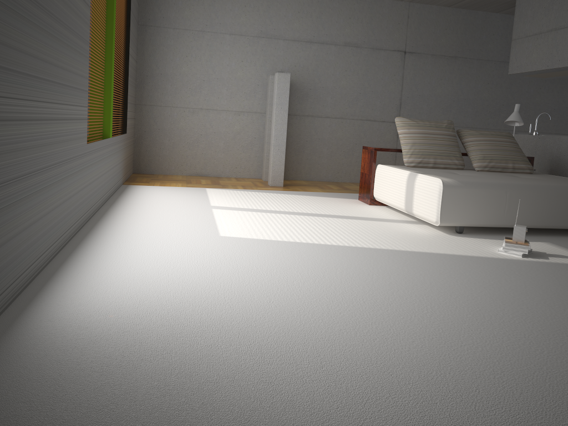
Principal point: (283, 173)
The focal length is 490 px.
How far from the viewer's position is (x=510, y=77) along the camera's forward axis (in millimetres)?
8922

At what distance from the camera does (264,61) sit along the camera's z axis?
801 centimetres

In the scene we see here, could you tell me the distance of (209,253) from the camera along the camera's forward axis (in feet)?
11.2

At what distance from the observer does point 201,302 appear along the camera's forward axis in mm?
2489

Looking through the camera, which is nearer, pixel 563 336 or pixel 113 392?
pixel 113 392

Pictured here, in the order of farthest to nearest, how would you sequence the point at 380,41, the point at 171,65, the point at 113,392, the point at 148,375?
the point at 380,41 → the point at 171,65 → the point at 148,375 → the point at 113,392

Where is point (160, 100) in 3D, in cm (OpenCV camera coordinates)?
(-196, -117, 776)

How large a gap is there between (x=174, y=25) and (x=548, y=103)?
6874 millimetres

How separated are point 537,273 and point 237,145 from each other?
5410mm

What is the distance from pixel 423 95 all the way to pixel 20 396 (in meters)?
8.07

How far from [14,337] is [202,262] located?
1.33 metres

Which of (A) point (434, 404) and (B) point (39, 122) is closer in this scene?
(A) point (434, 404)

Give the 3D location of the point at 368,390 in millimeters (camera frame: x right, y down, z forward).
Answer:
(301, 775, 1755)

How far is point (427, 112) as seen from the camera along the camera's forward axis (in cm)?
868

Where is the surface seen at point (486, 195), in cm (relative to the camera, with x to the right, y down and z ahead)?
(190, 20, 460)

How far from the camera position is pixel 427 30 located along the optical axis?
8511 millimetres

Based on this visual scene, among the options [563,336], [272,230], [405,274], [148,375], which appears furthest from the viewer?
[272,230]

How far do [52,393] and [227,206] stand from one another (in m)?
3.78

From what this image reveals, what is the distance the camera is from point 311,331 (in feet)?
7.29

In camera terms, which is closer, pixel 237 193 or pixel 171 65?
pixel 237 193

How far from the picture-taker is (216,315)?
7.65ft

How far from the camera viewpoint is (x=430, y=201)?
15.3ft

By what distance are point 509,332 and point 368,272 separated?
1.01m
